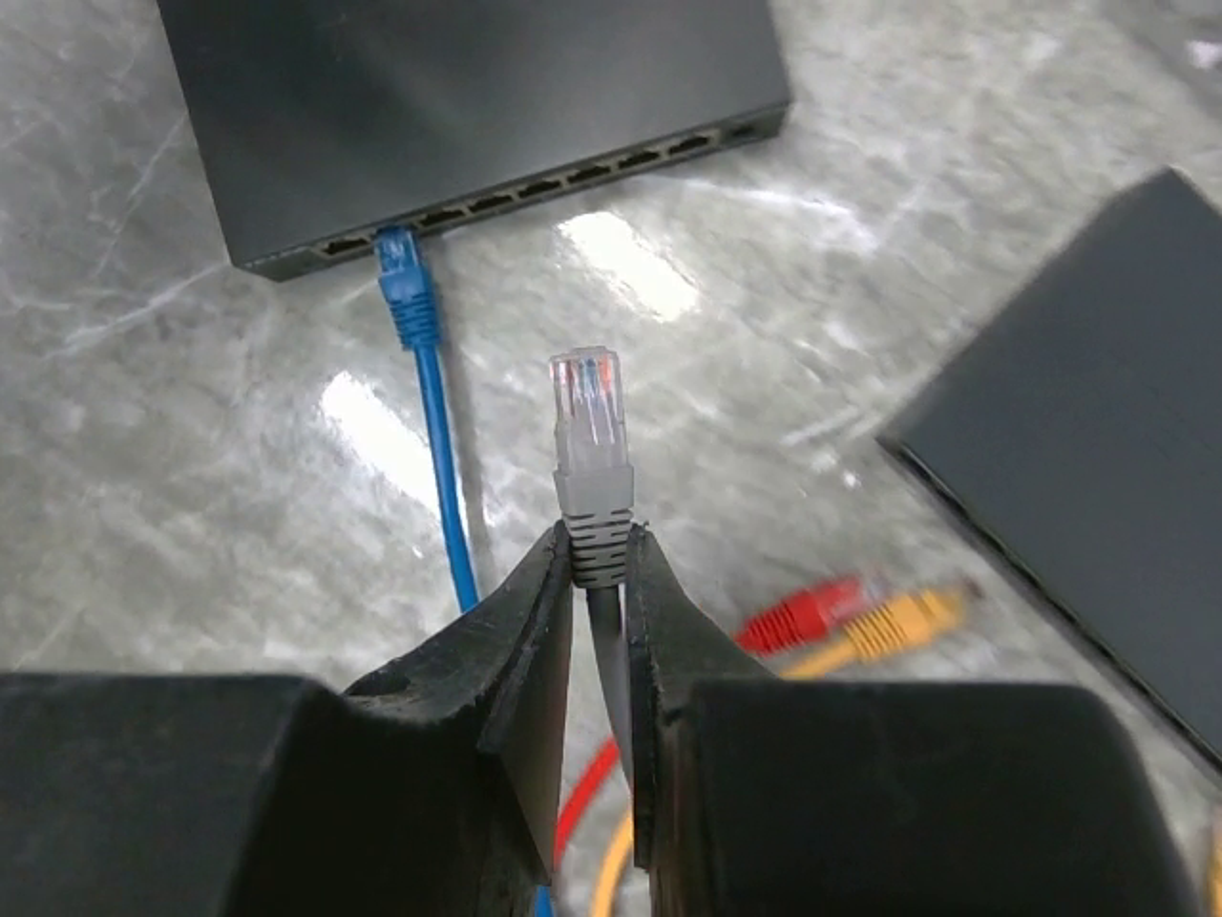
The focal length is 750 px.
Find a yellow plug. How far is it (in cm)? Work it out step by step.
Location: (909, 619)
Endpoints: (789, 668), (972, 595)
Span in the image = sqrt((972 - 789)**2 + (668 - 595)**2) = 197 px
Physical span ~ 5.9 cm
Depth = focal length * physical span / span in the image = 750 * 5.9 / 197 = 22.5 cm
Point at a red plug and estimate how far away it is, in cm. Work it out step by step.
Location: (812, 612)
Endpoints: (798, 593), (820, 637)
Span in the image = sqrt((820 - 798)**2 + (637 - 593)**2) = 49 px
Physical span ~ 1.4 cm
Depth = focal length * physical span / span in the image = 750 * 1.4 / 49 = 21.4 cm
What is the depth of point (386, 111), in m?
0.200
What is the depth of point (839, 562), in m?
0.226
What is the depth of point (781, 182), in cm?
22.1
